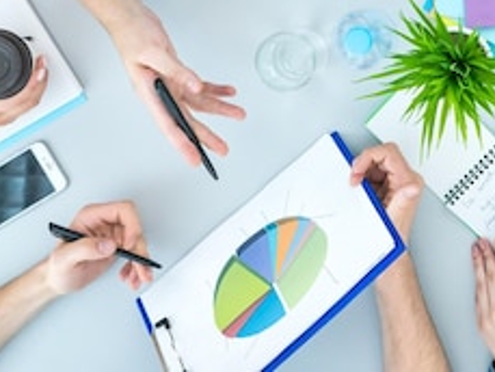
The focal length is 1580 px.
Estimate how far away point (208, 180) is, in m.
1.879
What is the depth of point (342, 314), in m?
1.900
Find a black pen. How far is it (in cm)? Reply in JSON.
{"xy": [76, 236], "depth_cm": 182.0}
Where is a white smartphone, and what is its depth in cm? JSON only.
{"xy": [5, 193], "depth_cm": 186.9}
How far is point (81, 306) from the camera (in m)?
1.889
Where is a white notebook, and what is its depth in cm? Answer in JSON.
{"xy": [465, 169], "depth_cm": 188.1}
